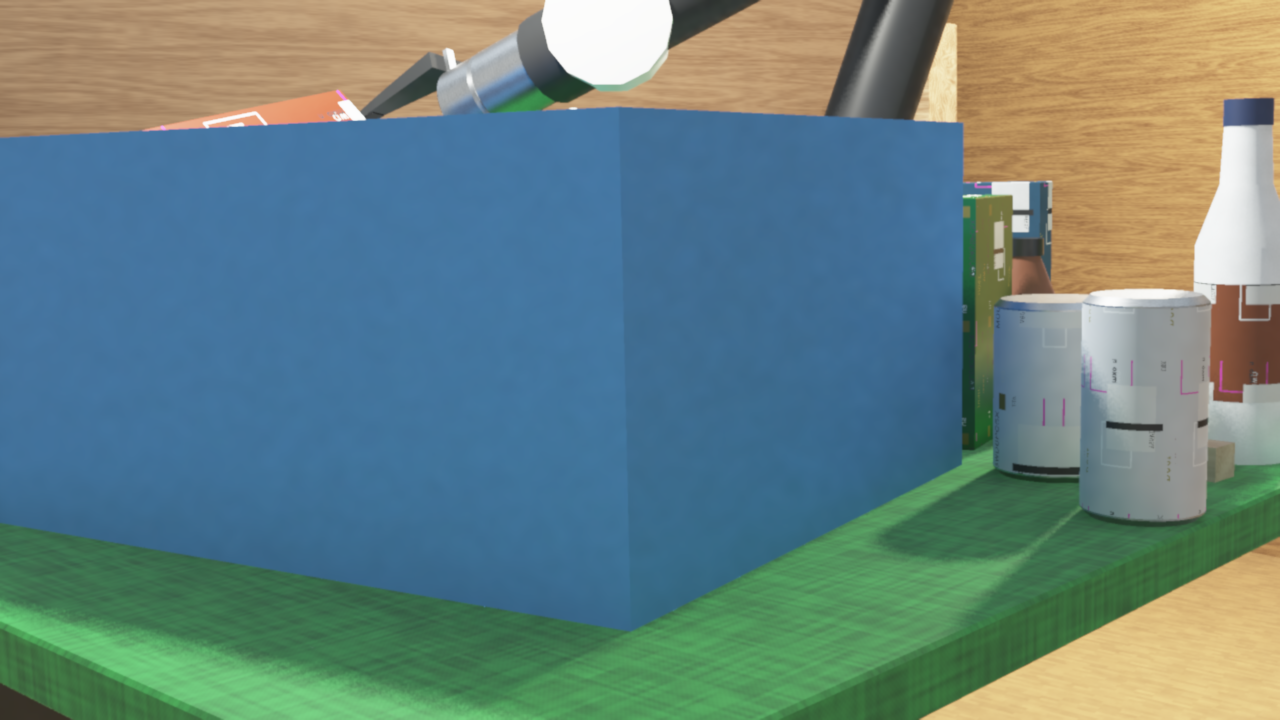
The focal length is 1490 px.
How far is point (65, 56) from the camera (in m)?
3.327
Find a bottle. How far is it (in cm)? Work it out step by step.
Position in the image: (1244, 287)
Edges: (1237, 99), (1237, 464)
Span in the image = 464 - 99 = 365 px
Actual span: about 23.1 cm
Depth = focal length * actual span / span in the image = 1490 * 23.1 / 365 = 94.3 cm
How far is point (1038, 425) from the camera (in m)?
0.900
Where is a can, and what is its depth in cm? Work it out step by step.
Position in the image: (1037, 387)
Edges: (1038, 481), (1041, 294)
Span in the image = sqrt((1041 - 1038)^2 + (481 - 294)^2) = 187 px
Actual span: about 11.4 cm
Depth = focal length * actual span / span in the image = 1490 * 11.4 / 187 = 90.8 cm
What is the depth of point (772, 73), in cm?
460.8
